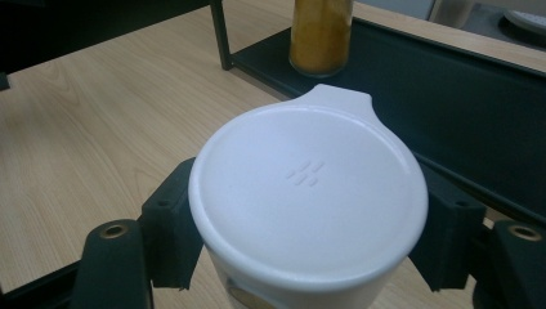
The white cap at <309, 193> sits 73 millimeters from the camera.
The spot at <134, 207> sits 246 millimeters from the camera.
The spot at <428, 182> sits 80 millimeters from the camera.
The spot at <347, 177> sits 77 millimeters from the camera.
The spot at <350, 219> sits 68 millimeters from the camera.
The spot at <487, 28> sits 1732 millimeters from the camera.
